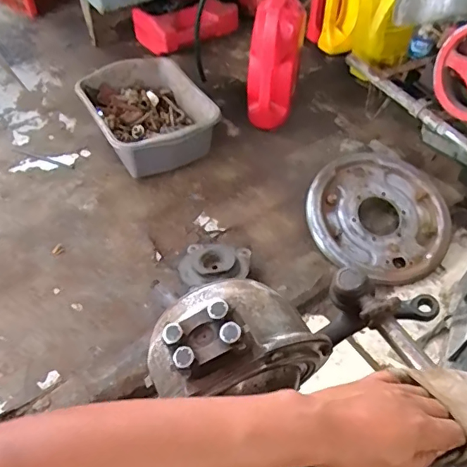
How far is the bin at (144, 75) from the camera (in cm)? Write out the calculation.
Opposite edges: (119, 60), (187, 165)
Real size ≈ 30.4 cm
Size in the image = √((187 - 119)² + (165 - 60)²) = 125 px
Focal length ≈ 480 px
Depth = focal length × real size / size in the image = 480 × 30.4 / 125 = 116.7 cm
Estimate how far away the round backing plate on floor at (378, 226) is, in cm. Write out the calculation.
Opposite edges: (305, 218), (451, 218)
Real size ≈ 30.6 cm
Size in the image = 451 - 305 = 146 px
Depth = focal length × real size / size in the image = 480 × 30.6 / 146 = 100.6 cm
